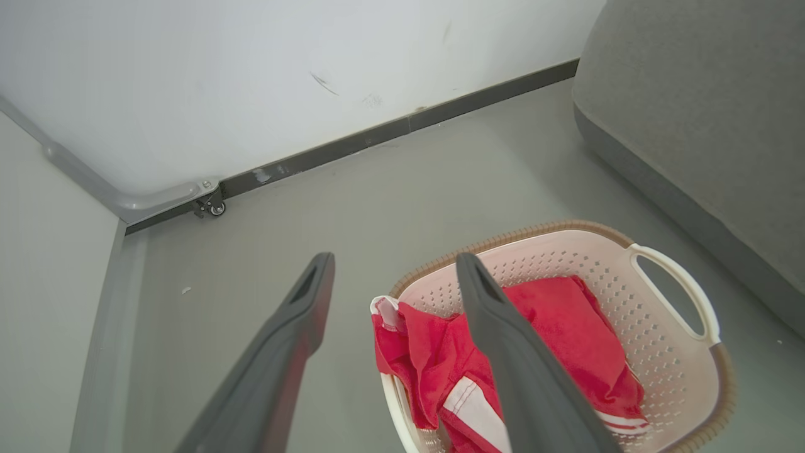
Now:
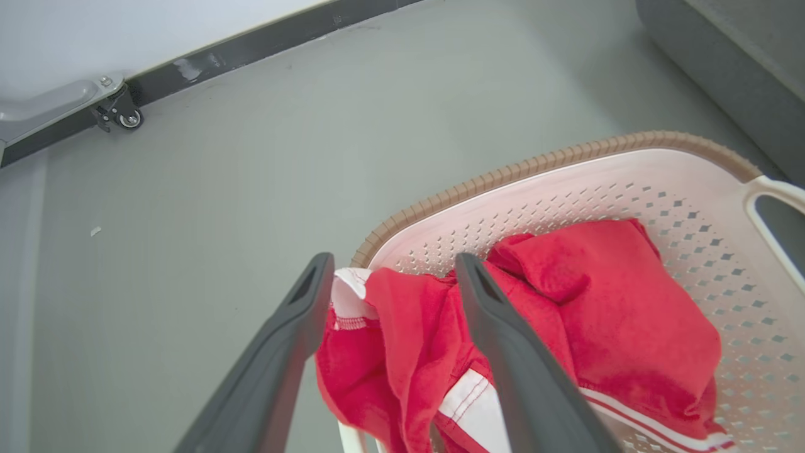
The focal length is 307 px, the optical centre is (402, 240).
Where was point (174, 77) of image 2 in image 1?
[251, 180]
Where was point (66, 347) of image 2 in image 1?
[156, 378]
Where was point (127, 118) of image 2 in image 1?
[216, 208]
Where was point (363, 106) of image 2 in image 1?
[388, 201]
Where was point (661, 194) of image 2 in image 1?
[585, 257]
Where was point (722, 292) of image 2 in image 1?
[636, 322]
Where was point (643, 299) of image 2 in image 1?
[570, 322]
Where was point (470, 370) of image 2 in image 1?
[464, 377]
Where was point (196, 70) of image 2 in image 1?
[267, 176]
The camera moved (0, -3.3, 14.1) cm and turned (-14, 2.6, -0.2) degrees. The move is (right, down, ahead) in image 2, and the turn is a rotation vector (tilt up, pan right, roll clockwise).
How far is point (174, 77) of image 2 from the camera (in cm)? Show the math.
Match in image 1: (251, 180)
Lens distortion: too large to triangulate
Depth ≈ 49.1 cm
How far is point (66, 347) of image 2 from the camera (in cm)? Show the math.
Match in image 1: (156, 378)
Lens distortion: too large to triangulate
Depth ≈ 36.4 cm
